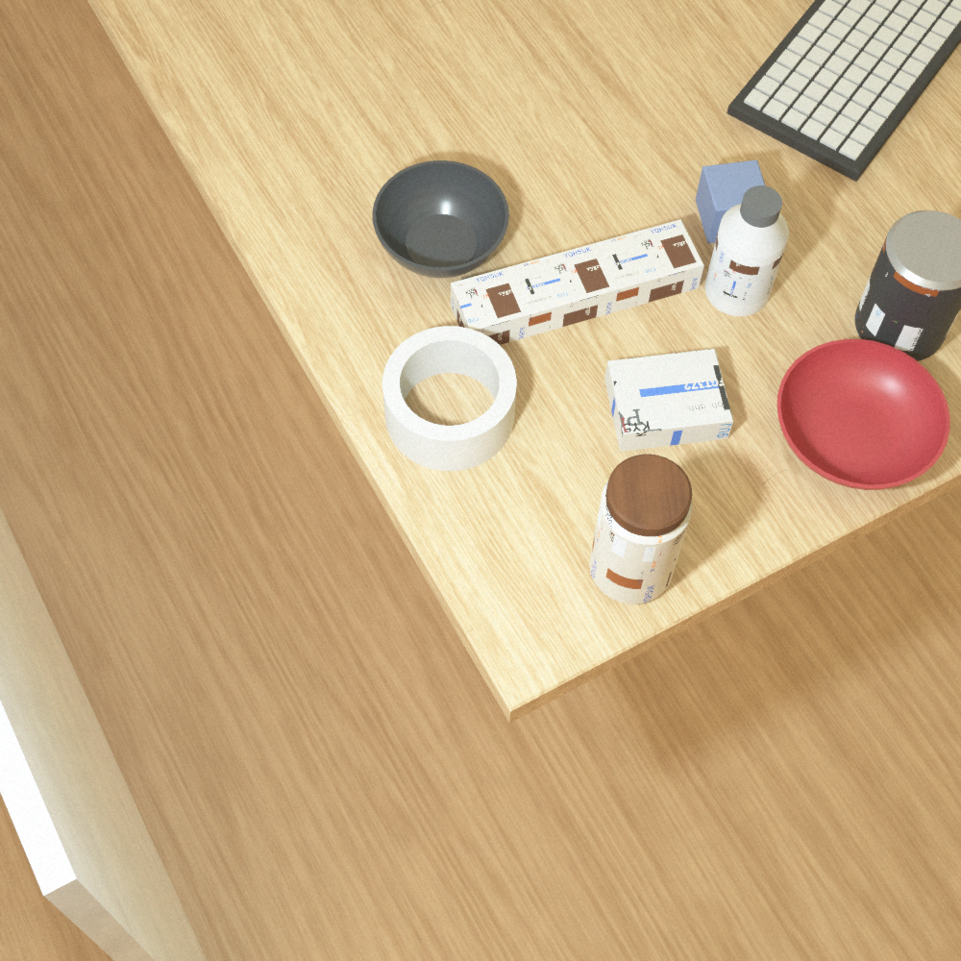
[request] In this picture, how far from the camera is the bowl @ (863,414) in metres?
[reply] ~1.19 meters.
[request] In this picture, how far from the camera is the can @ (914,284) in metres?
[reply] ~1.13 meters.
[request] In this picture, how far from the camera is the spot at pixel (639,226) in metres?
[reply] ~1.28 meters.
[request] In this picture, how far from the camera is the jar @ (640,529) in metres?
[reply] ~1.01 meters.
[request] In this picture, how far from the camera is the spot at pixel (632,659) in metres?
[reply] ~1.86 meters.
[request] In this picture, how far from the camera is the spot at pixel (622,758) in metres?
[reply] ~1.80 meters.
[request] Depth reading at the spot at pixel (175,130) in metres?
[reply] ~1.32 meters.
[request] Depth estimate for the spot at pixel (42,349), please. Answer in metres.
[reply] ~2.06 meters.
